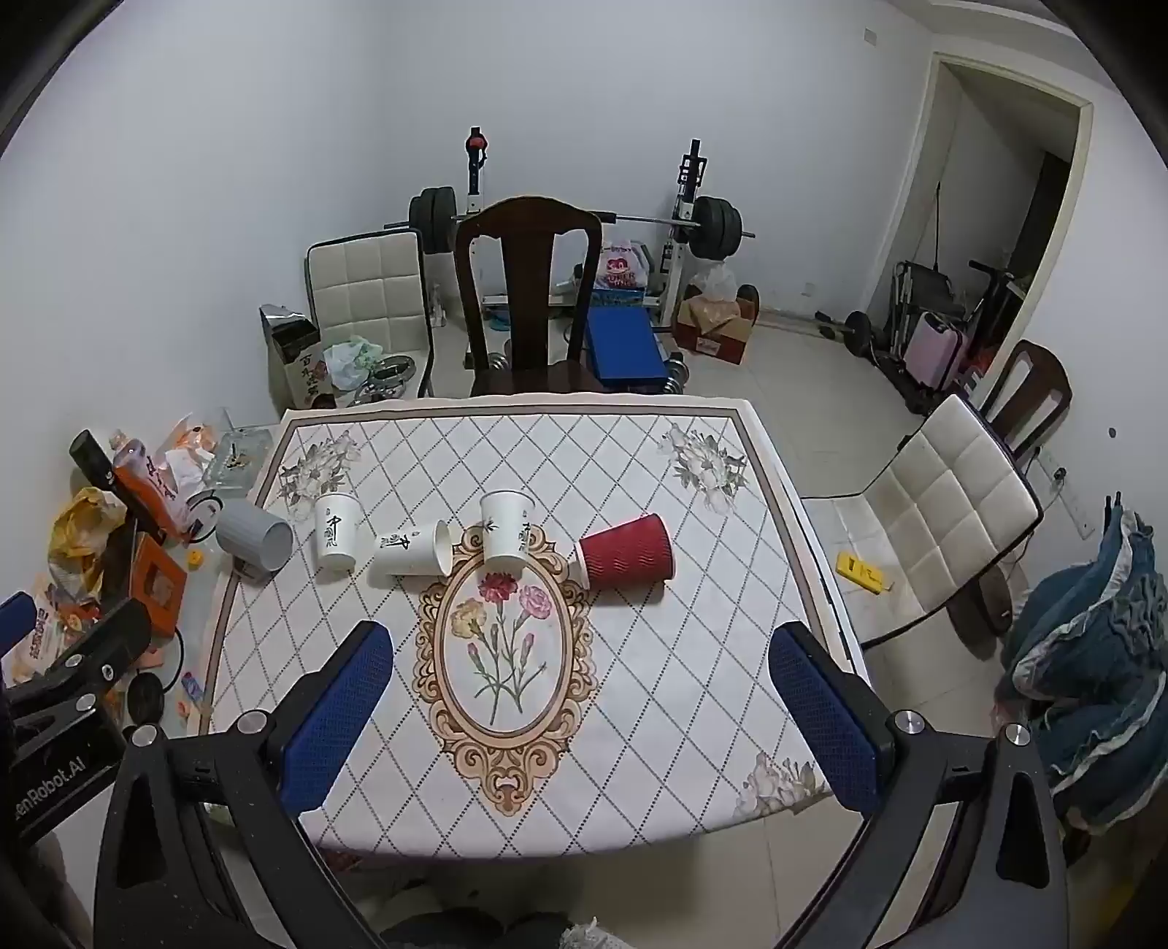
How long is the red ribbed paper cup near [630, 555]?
10.9 cm
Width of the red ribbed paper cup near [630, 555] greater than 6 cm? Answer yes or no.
yes
